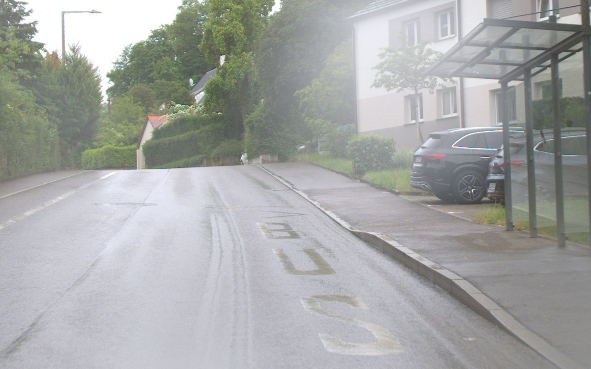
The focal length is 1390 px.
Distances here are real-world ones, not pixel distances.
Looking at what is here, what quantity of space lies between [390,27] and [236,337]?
42.8 meters

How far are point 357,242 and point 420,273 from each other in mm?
4957

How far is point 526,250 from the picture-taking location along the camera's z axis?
17084 millimetres

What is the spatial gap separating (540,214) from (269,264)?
5.69 m

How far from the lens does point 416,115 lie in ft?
169

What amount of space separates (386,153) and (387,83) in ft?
15.0

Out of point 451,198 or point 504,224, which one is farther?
point 451,198

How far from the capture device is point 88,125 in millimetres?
66230

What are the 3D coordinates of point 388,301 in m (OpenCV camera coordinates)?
(0.92, 1.15, 13.73)

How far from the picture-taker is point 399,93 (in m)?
52.6

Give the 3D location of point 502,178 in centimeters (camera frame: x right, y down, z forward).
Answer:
(377, -11, 2541)

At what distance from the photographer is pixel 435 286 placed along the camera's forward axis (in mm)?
15119

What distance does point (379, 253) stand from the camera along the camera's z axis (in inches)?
745

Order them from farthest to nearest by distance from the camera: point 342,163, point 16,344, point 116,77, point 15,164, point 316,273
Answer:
point 116,77 → point 342,163 → point 15,164 → point 316,273 → point 16,344

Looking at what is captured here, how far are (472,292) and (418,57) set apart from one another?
33.0 metres

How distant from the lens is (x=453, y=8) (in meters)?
49.7

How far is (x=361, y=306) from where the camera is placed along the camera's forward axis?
13136 mm

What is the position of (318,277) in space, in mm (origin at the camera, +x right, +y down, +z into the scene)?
(251, 1030, 15463)

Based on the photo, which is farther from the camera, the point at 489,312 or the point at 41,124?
the point at 41,124

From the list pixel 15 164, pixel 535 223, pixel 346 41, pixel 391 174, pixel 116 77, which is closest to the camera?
pixel 535 223

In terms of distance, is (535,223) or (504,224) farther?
(504,224)

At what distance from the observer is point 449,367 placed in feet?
32.5

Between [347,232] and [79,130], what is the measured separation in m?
44.6
